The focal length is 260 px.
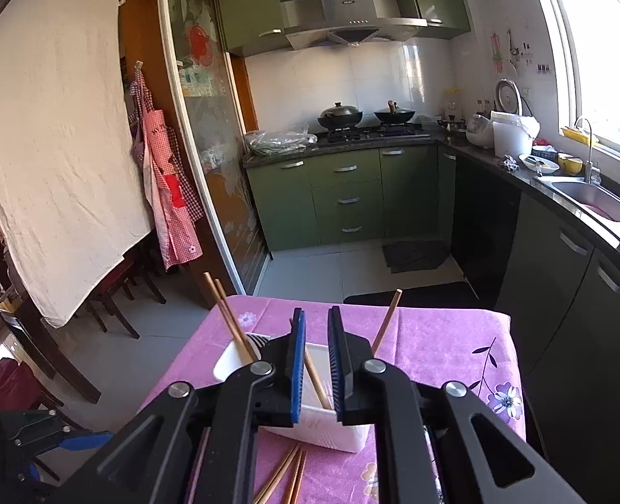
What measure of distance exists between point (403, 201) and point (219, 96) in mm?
1414

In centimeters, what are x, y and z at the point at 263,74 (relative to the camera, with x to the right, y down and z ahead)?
(-38.4, -144.4, 176.6)

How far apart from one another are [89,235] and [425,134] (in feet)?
6.550

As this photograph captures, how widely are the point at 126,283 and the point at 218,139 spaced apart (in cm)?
172.3

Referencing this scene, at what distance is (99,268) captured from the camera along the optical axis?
804 millimetres

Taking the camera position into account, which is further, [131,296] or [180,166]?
[131,296]

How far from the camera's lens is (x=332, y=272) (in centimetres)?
181.6

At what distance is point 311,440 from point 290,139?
5.656 ft

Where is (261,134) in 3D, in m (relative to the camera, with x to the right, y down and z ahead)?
(-0.327, -0.799, 1.643)

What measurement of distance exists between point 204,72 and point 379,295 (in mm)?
1686

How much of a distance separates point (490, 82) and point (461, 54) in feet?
1.454

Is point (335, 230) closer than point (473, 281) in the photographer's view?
No

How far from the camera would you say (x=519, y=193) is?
729mm

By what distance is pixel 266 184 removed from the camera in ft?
5.663

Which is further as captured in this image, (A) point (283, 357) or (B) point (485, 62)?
(B) point (485, 62)

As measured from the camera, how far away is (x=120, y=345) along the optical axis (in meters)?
1.458

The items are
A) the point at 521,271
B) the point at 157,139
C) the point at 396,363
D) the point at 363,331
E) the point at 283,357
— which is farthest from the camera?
the point at 157,139

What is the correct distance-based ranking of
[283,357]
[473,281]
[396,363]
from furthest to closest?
[473,281] → [396,363] → [283,357]

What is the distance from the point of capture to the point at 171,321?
1629 mm

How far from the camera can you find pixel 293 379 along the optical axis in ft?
0.256

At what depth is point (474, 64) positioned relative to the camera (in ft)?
4.263

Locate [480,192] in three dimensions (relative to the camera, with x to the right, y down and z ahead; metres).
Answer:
(0.816, -0.287, 1.045)

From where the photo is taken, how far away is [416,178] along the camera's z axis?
5.328 feet
